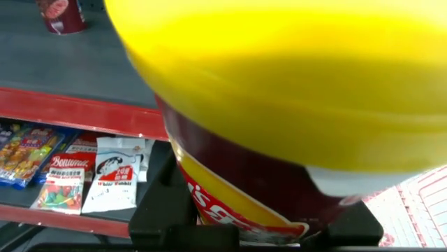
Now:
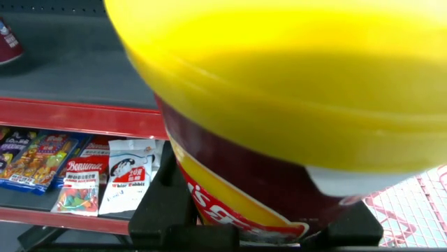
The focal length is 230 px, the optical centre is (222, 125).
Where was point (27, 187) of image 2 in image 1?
[6, 181]
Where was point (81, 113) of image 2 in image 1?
[73, 108]
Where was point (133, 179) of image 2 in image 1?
[120, 178]
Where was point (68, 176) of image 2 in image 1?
[51, 172]
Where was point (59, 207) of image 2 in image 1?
[40, 204]
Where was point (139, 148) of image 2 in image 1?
[127, 146]
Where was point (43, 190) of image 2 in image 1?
[24, 185]
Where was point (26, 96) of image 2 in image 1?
[16, 87]
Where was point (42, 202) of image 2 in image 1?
[22, 198]
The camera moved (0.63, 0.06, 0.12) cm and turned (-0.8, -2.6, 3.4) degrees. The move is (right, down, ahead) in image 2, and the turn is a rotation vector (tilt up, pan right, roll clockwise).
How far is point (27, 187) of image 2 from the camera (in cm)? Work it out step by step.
Same point in image 1: (6, 181)
Lens distortion: small
Without the rotation = (6, 181) rotated by (0.8, 2.6, -3.4) degrees = (29, 187)
Disparity in x = 29 − 27 = 2 px, too small to triangulate
Estimated depth ≈ 63.9 cm
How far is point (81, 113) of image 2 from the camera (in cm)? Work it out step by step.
Same point in image 1: (73, 108)
Lens distortion: small
Without the rotation = (73, 108) rotated by (0.8, 2.6, -3.4) degrees = (86, 114)
Disparity in x = 86 − 81 = 5 px, too small to triangulate
Estimated depth ≈ 30.6 cm
